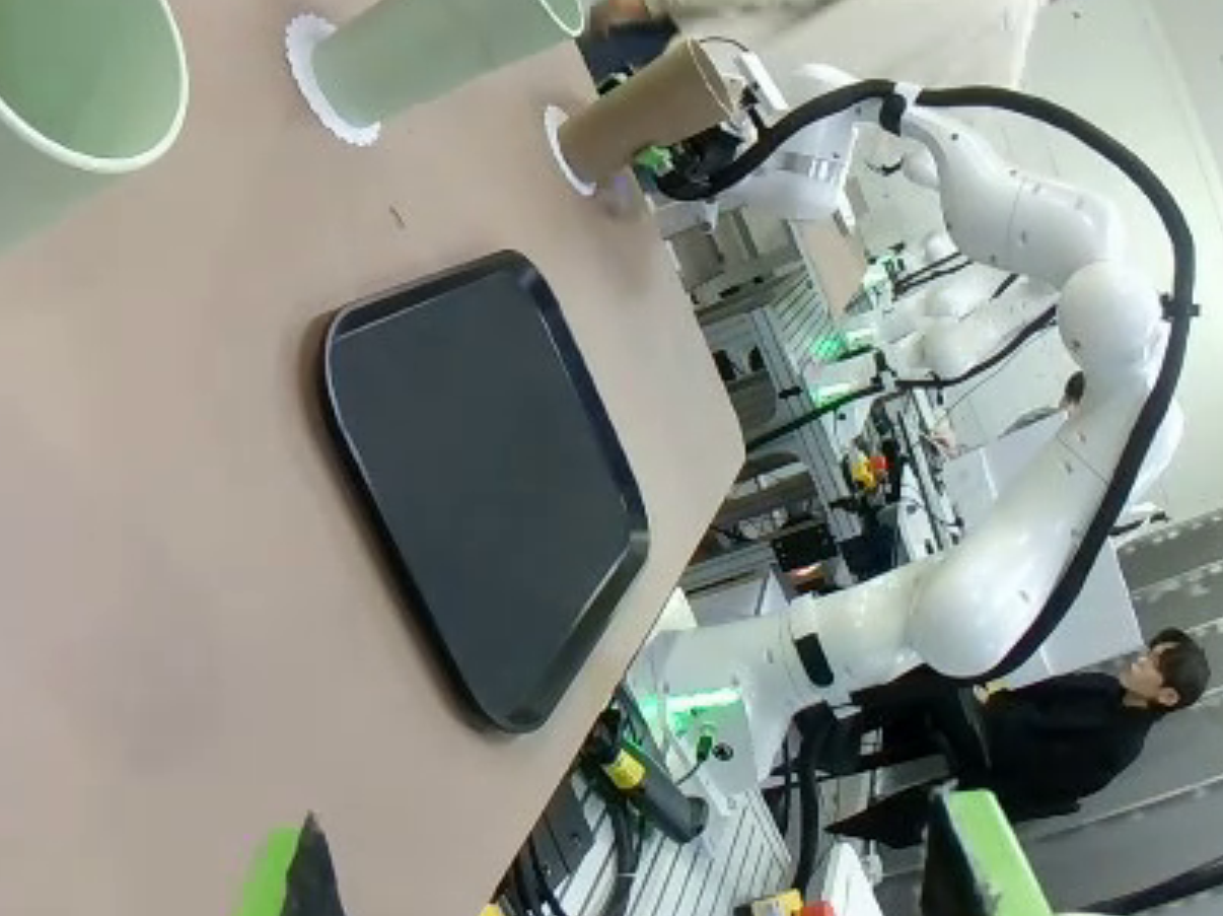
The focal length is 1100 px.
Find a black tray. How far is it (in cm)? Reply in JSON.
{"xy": [463, 412], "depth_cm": 67.7}
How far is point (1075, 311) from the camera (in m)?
1.062
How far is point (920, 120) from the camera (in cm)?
110.0
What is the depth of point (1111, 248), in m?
1.068
